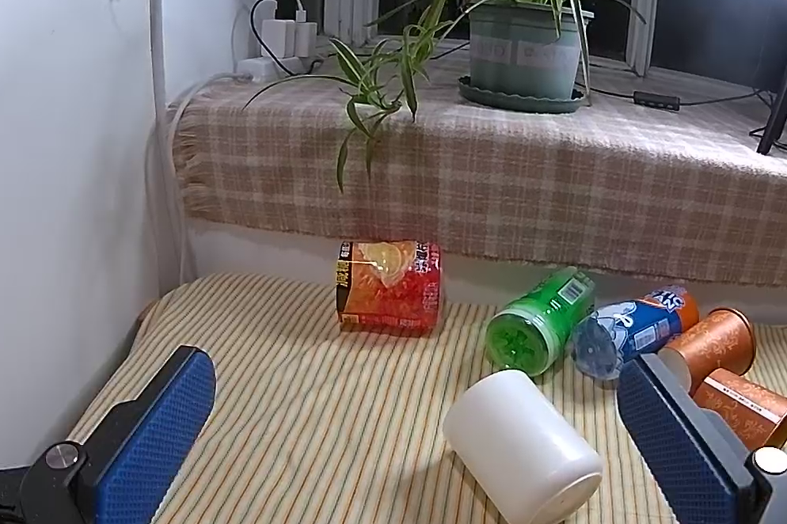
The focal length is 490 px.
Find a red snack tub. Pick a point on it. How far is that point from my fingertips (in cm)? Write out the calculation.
Where the fingertips would meet: pixel (409, 345), depth ≈ 13.1 cm
Red snack tub: pixel (389, 286), depth ≈ 43.6 cm
Forward = object depth − fingertip depth = 43.6 − 13.1 = 30.5 cm
Right of the fingertips ≈ -1.8 cm
Down from the fingertips ≈ 2.7 cm
Distance = √(forward² + right² + down²) = √(30.5² + (-1.8)² + 2.7²) = 30.7 cm
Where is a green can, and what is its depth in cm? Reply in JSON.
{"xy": [540, 321], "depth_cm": 39.0}
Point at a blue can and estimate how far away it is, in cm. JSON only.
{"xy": [634, 325], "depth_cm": 38.5}
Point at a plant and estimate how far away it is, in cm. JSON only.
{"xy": [525, 49], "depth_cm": 49.5}
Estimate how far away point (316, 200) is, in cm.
49.4
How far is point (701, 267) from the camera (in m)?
0.451
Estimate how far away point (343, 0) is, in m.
1.081
